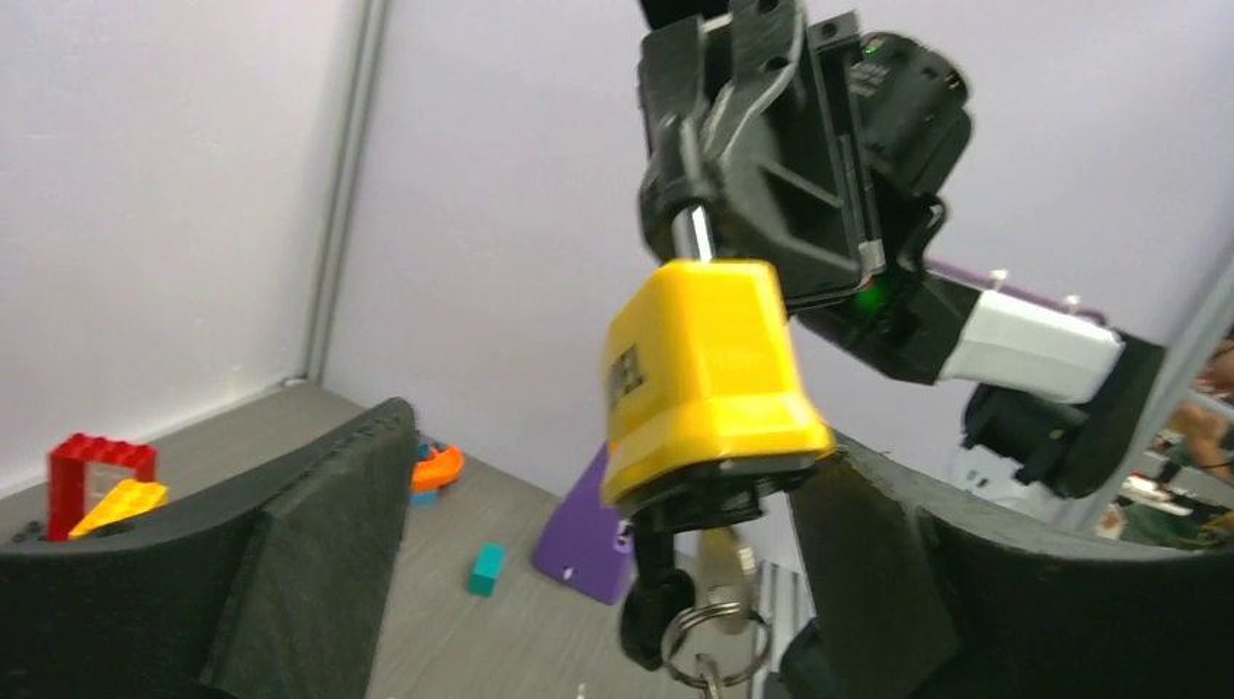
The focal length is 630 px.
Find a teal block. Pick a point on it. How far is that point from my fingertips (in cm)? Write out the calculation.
Where the fingertips would meet: pixel (603, 428), depth ~ 14.9 cm
Teal block: pixel (486, 571), depth ~ 64.6 cm
Ahead = object depth - fingertip depth = 64.6 - 14.9 = 49.7 cm
Right of the fingertips ~ -13.1 cm
Down from the fingertips ~ 20.9 cm
Distance = sqrt(ahead**2 + right**2 + down**2) = sqrt(49.7**2 + (-13.1)**2 + 20.9**2) = 55.5 cm
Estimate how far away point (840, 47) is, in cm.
21.0
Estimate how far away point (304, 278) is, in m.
0.894
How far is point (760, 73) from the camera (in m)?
0.183
